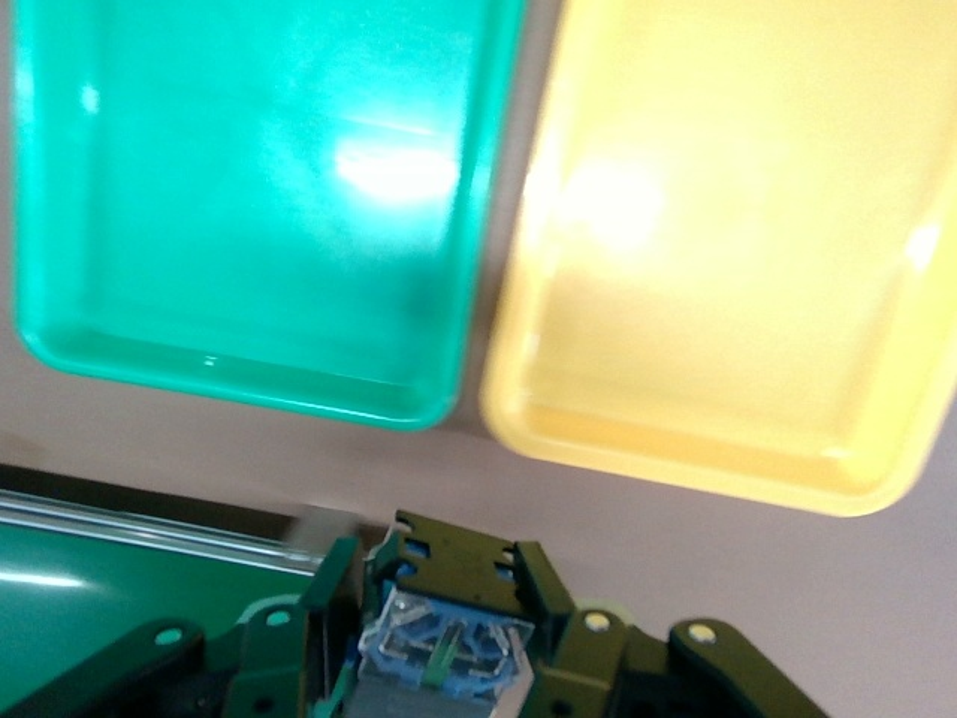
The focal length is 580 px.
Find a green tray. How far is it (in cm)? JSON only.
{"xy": [254, 180], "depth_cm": 33.1}
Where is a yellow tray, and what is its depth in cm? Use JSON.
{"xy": [728, 307], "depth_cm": 34.8}
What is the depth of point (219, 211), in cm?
33.5
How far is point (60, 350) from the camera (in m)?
0.333
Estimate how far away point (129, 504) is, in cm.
37.8
